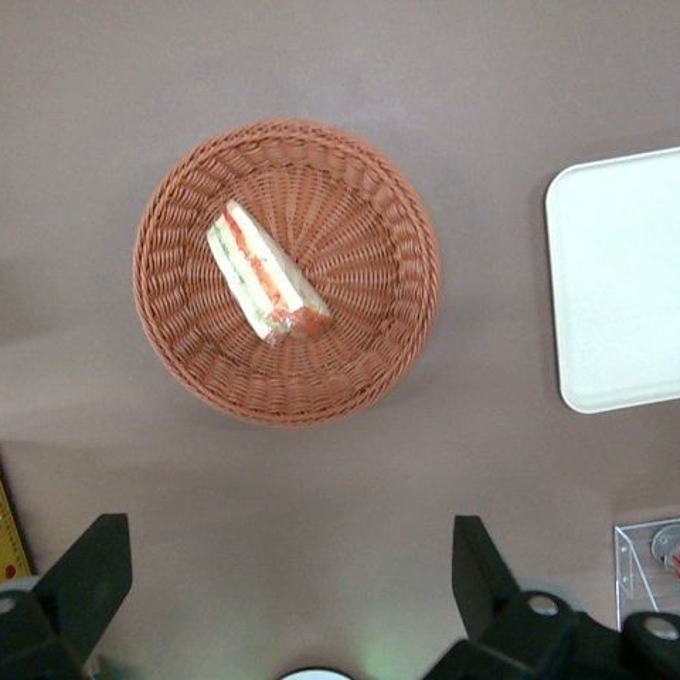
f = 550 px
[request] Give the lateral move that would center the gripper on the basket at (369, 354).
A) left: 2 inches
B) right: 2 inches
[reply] B
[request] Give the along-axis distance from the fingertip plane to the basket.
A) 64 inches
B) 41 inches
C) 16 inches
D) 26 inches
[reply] C
